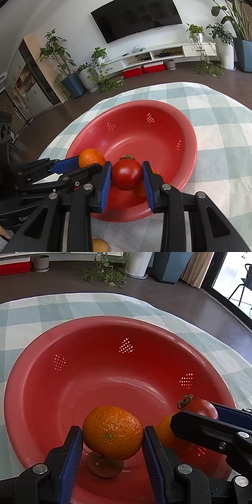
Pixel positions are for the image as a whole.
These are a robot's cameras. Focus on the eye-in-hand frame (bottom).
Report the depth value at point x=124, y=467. About 15.4cm from the camera.
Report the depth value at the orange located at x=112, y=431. About 10.5cm from the camera.
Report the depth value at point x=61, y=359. About 18.0cm from the camera.
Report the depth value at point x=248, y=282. About 195.4cm from the camera.
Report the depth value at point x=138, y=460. About 16.3cm from the camera.
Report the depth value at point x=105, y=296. About 36.8cm from the camera.
